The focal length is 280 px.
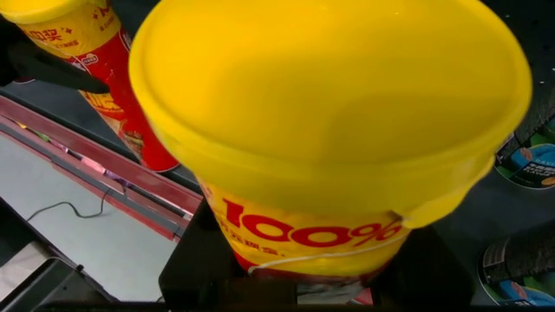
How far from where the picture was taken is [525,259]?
211mm

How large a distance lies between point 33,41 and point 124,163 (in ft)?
0.708

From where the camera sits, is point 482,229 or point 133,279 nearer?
point 482,229

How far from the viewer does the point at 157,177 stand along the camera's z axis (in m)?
0.369

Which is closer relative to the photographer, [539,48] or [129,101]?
[129,101]

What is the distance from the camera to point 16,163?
154.6 cm

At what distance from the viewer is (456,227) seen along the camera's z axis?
0.950 feet

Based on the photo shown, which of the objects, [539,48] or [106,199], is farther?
[106,199]

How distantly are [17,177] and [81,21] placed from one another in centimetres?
180.2

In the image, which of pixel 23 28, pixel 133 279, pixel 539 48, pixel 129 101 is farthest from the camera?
pixel 133 279

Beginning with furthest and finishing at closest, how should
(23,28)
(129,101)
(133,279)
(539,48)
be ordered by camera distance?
(133,279) → (539,48) → (129,101) → (23,28)

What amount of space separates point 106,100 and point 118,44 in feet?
0.170

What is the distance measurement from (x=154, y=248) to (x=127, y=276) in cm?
15.2

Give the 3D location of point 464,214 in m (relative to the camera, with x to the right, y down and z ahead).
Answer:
(0.193, 0.060, 0.296)

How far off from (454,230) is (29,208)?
5.942 ft

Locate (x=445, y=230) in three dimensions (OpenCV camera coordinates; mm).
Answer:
(170, 75, 290)

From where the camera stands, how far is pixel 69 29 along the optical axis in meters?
0.196

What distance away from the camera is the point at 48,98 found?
1.568ft

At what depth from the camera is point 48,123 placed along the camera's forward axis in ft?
1.481

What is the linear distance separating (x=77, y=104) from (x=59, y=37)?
1.030 ft

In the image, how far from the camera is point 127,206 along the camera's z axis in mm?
1280

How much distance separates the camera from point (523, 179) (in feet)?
0.966

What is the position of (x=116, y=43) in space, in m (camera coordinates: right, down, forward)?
(-0.125, -0.088, 0.223)
